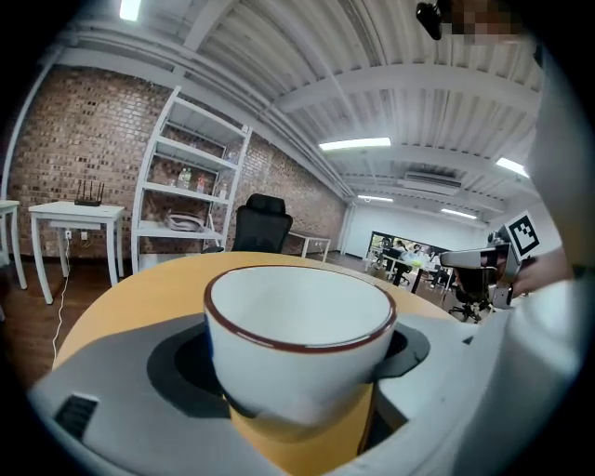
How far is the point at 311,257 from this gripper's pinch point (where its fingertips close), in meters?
3.96

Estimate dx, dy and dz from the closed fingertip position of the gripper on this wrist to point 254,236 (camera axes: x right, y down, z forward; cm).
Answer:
(-36.1, -6.5, 104.4)

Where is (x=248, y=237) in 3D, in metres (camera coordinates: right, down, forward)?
(-0.398, -0.003, 1.143)

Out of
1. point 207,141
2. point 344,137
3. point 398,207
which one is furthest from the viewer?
point 398,207

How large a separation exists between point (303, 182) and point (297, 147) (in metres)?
0.93

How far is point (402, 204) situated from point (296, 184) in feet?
12.27

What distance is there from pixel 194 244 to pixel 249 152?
5.556 feet

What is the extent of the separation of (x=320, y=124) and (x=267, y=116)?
1.05m

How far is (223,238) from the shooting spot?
1523 mm

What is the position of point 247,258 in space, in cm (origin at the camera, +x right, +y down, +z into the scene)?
(-20.0, 8.7, 56.0)

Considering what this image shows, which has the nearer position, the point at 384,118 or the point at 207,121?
the point at 207,121

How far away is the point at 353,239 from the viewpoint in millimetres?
5461

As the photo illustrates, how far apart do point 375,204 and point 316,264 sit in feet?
16.88

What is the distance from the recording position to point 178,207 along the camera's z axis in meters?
1.49

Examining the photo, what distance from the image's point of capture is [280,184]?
109.69 inches

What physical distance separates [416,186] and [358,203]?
2506mm

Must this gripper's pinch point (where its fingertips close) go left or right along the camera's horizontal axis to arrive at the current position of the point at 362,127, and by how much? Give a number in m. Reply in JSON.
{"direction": "right", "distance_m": 1.181}

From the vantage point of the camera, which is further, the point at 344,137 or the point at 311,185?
the point at 311,185

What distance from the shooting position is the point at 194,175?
60.66 inches

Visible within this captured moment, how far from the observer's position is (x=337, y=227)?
5723mm

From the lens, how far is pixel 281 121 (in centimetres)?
191.1

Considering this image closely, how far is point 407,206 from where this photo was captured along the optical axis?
3.98 metres

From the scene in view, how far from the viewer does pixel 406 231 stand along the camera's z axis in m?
4.31

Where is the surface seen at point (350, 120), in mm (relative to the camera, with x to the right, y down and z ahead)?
(931, -2043, 1931)

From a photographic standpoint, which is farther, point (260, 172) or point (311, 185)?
point (311, 185)

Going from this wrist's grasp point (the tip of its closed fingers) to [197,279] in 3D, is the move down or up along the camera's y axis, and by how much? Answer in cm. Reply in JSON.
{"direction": "down", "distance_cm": 5.7}

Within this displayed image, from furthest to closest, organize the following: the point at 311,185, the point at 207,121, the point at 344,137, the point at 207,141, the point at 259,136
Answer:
the point at 311,185 → the point at 344,137 → the point at 259,136 → the point at 207,141 → the point at 207,121
